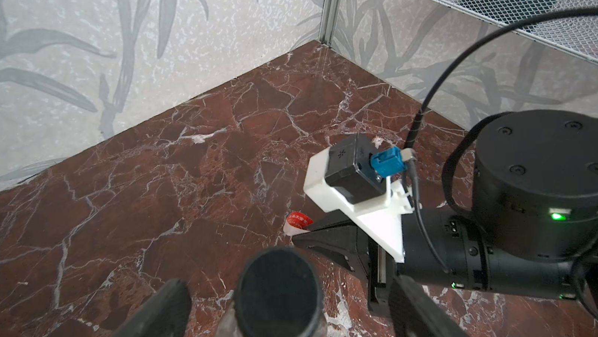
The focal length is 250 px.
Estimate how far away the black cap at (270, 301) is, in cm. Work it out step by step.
True size ~ 2.7 cm
Edges: (234, 307), (322, 294)
Size in the image = sqrt((322 - 234)**2 + (307 - 294)**2) = 89 px
Distance = focal length * true size / size in the image = 250 * 2.7 / 89 = 7.6 cm
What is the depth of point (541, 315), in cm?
33.0
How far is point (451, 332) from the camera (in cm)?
6.4
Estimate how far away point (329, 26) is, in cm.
73.7
